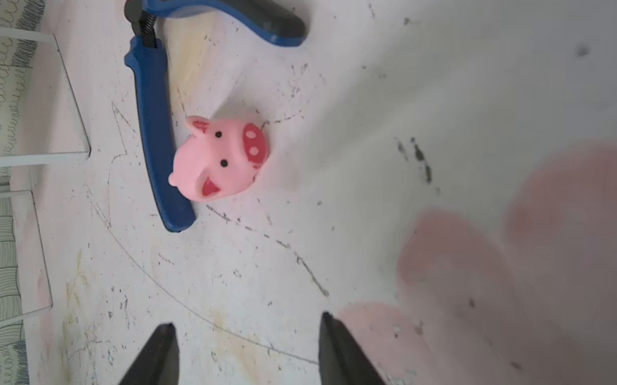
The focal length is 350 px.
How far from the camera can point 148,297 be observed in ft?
0.80

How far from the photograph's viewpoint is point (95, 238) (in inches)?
12.38

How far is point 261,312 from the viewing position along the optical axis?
0.538 feet

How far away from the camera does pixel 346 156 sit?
0.12 m

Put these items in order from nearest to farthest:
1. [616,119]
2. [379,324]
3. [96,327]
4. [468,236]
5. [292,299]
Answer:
[616,119]
[468,236]
[379,324]
[292,299]
[96,327]

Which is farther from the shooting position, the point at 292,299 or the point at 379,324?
the point at 292,299

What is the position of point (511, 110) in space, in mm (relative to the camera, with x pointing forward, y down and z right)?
(95, -20, 49)

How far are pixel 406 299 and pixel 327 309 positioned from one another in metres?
0.03

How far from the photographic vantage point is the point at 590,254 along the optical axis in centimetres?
9.0

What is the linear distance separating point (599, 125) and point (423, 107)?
0.120 ft

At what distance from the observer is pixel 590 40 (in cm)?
8.4

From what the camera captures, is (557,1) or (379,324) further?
(379,324)

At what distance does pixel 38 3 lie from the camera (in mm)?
426

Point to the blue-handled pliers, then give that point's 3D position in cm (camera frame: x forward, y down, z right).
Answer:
[152, 128], at (18.8, -3.4, -9.0)

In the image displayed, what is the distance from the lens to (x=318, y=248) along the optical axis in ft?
0.45

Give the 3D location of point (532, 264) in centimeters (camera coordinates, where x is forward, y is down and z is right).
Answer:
(9.7, 1.5, 5.2)

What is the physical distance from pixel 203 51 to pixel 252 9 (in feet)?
0.20

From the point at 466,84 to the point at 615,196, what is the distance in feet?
0.12
